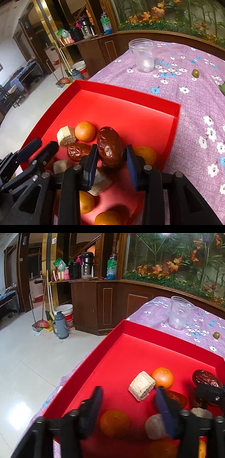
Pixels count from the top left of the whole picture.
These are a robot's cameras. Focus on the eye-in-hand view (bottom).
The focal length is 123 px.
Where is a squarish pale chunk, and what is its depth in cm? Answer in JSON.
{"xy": [141, 386], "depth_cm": 14.1}
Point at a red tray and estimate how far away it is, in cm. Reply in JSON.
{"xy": [110, 346], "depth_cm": 21.7}
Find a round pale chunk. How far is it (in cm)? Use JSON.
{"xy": [155, 426], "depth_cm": 10.7}
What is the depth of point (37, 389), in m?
0.908
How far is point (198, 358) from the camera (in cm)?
23.3
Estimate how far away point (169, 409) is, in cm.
8.2
